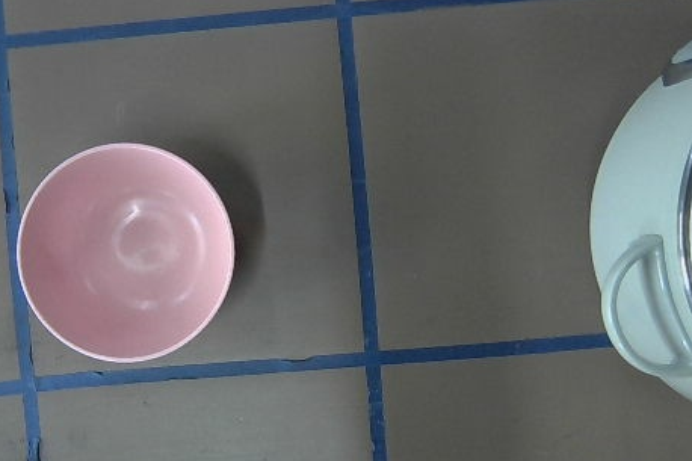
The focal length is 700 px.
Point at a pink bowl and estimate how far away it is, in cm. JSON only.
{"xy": [126, 245], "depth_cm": 47.9}
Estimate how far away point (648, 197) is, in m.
0.371
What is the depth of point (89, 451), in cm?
48.8
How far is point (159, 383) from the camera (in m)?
0.485
